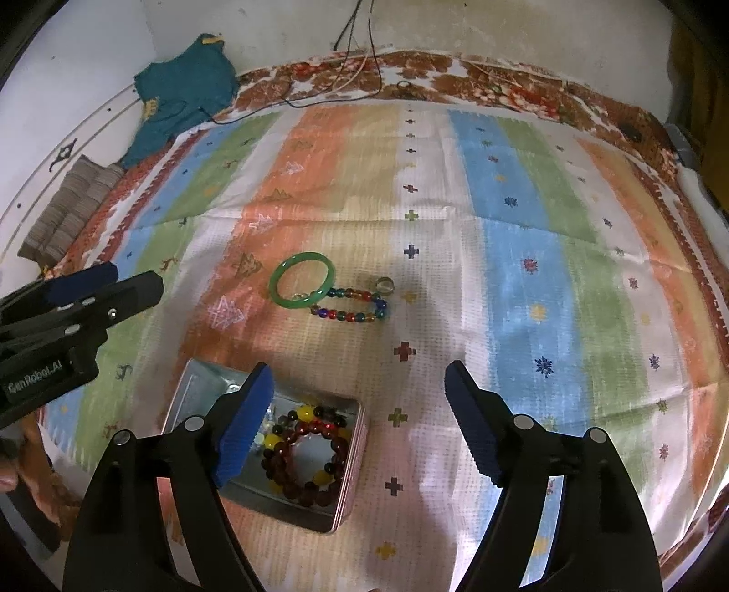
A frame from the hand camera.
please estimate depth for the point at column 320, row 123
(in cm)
48.8
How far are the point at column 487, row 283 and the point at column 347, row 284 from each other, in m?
0.146
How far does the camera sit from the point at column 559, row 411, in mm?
196
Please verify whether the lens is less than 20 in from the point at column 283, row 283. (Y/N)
Y.
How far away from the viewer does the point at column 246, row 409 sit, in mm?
87
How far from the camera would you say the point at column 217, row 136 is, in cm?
54.1
